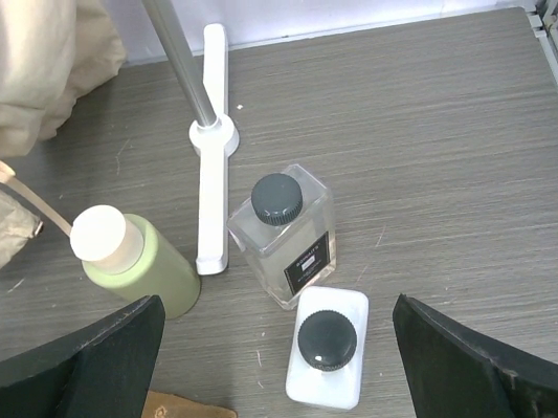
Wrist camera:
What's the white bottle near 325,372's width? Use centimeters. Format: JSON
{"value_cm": 4.4}
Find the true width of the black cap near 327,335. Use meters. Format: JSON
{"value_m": 0.034}
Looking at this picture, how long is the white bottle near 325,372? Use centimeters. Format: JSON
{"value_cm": 7.3}
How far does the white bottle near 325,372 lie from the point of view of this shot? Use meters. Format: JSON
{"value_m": 0.247}
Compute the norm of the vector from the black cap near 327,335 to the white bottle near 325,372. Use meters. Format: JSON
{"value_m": 0.024}
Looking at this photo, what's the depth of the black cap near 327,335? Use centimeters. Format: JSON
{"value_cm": 24.1}
